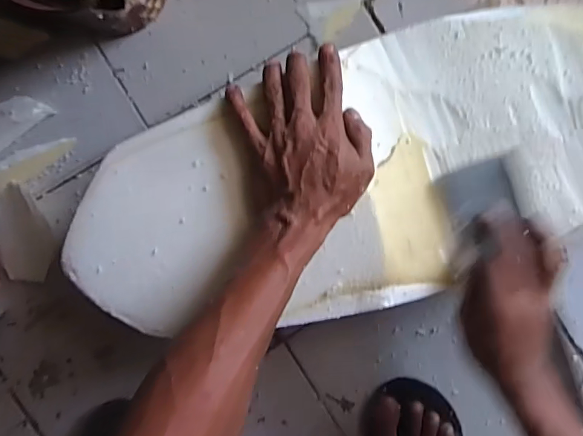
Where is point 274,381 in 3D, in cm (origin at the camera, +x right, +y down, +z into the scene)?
(-1.7, 19.2, 58.7)

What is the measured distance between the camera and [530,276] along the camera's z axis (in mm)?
422

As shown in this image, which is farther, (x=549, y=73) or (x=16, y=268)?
(x=16, y=268)

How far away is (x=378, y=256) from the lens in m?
0.444

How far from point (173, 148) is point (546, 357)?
39.2 cm

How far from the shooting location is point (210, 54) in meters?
0.554

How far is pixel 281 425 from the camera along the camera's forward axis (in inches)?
23.22

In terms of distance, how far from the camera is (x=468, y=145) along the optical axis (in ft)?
1.468

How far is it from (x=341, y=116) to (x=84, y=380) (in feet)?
1.404

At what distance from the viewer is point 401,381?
57.1 centimetres

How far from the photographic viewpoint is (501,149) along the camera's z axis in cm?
44.3

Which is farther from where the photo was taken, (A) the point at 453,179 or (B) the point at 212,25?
(B) the point at 212,25

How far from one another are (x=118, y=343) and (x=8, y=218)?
188 millimetres

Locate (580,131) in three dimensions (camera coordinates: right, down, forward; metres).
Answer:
(0.285, -0.085, 0.433)

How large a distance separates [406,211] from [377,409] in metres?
0.261

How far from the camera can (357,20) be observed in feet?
1.776

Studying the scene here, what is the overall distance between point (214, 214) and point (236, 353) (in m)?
0.143

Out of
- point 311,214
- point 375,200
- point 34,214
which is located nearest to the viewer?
point 311,214

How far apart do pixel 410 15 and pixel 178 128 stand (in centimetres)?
31.2

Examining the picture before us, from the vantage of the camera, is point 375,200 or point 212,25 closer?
point 375,200

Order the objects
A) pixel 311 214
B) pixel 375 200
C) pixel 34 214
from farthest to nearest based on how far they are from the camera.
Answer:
pixel 34 214 > pixel 375 200 > pixel 311 214

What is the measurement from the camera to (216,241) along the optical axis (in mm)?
437

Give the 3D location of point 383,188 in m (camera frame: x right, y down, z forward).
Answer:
(0.088, -0.030, 0.438)
